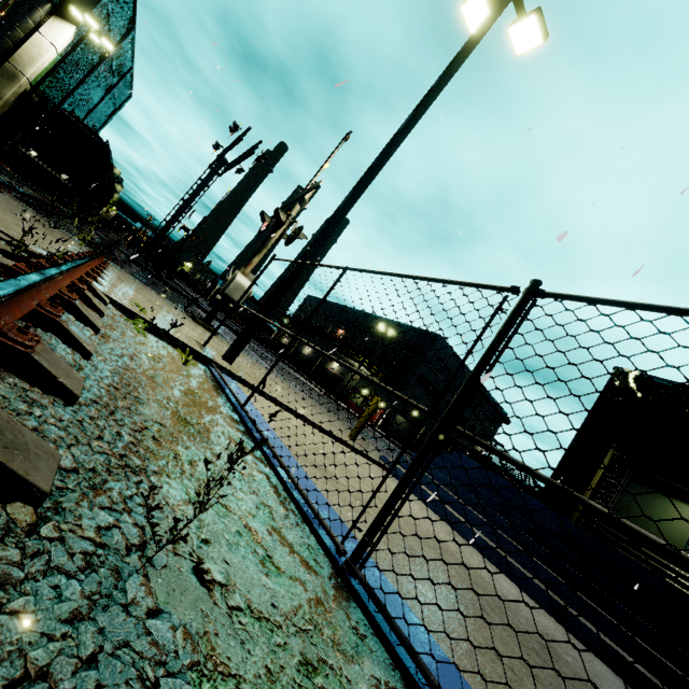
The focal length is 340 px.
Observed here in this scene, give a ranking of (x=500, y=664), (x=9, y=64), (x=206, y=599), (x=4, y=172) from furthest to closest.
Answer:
(x=9, y=64) > (x=4, y=172) > (x=500, y=664) > (x=206, y=599)

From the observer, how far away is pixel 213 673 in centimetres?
99

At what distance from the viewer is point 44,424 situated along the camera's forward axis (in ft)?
4.44

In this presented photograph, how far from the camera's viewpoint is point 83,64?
25672 millimetres

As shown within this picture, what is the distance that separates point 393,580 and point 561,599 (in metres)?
4.96

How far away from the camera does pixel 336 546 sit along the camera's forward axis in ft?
6.97

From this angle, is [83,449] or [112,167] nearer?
[83,449]

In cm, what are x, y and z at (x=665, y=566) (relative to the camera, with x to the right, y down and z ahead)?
(752, 520, 806)

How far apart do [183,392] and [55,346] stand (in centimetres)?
132

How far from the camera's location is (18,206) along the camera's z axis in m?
6.77

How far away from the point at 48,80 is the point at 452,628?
116 feet

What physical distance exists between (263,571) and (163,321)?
15.9 feet

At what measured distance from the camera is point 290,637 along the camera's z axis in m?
1.31

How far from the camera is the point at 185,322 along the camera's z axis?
7.59 meters

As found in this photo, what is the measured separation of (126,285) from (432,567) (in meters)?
6.78

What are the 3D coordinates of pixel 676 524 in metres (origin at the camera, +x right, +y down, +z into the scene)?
(8.10, 4.40, 8.41)

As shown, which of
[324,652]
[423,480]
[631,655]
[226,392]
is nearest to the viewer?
[324,652]

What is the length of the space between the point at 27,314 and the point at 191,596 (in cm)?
191

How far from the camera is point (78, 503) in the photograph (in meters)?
1.13

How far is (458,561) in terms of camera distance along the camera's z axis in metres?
4.25

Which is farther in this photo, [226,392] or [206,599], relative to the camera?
[226,392]

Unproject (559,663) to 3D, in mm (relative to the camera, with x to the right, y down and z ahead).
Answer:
(1958, 2910, 3141)

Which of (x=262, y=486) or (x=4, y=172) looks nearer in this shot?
(x=262, y=486)
